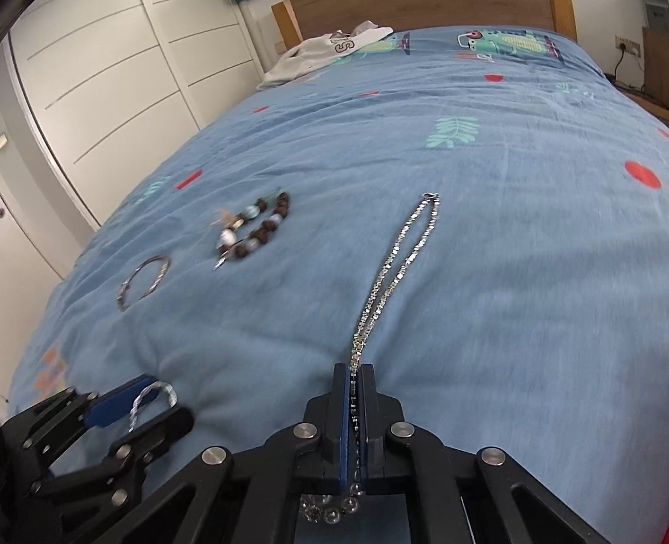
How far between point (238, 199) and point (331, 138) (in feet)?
0.405

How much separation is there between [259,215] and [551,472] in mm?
240

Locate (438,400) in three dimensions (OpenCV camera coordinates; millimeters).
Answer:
(38, 46, 94)

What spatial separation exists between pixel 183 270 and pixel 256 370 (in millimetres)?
127

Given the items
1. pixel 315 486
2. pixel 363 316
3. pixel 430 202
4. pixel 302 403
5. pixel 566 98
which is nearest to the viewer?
pixel 315 486

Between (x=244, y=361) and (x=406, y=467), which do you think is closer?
(x=406, y=467)

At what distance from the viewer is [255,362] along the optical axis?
131mm

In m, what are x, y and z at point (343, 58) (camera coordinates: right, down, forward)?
(0.020, -0.840, 0.922)

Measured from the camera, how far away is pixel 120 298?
235mm

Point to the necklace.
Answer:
[395, 259]

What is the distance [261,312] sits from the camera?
0.153 meters

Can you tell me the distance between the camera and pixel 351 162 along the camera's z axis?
242mm

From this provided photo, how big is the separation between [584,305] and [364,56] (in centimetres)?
115.5

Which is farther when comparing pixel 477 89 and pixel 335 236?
pixel 477 89

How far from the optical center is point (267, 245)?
0.191m

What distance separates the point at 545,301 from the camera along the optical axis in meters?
0.106

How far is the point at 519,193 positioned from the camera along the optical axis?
15.9cm

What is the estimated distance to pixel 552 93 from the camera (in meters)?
0.314
